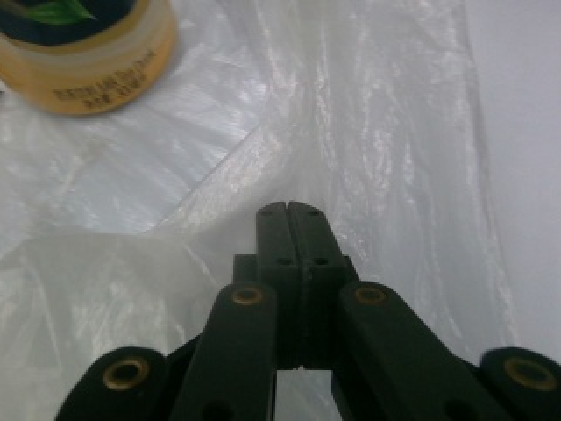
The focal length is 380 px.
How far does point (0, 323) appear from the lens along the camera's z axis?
0.089 metres

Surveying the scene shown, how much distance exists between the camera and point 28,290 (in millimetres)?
91

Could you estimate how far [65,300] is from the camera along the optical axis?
0.302 ft

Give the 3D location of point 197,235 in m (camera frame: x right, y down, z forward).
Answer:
(-0.022, 0.007, 0.101)

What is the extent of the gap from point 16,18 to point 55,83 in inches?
0.88

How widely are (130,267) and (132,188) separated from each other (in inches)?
0.90

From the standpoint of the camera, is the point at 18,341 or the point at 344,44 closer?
the point at 18,341

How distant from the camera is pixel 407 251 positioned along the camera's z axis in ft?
0.347

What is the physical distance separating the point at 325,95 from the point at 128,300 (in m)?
0.081

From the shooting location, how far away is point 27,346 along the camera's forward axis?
8.9 cm

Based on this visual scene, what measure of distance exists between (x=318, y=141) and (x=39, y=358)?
9.4 centimetres

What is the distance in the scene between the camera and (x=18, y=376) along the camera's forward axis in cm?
8.7

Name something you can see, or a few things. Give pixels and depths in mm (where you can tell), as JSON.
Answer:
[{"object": "upright juice bottle", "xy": [67, 48]}, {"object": "plastic bag", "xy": [369, 132], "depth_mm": 116}]

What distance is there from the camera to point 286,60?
11.9 centimetres

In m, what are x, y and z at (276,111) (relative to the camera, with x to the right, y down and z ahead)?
(-0.002, -0.030, 0.114)

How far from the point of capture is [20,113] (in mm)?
120
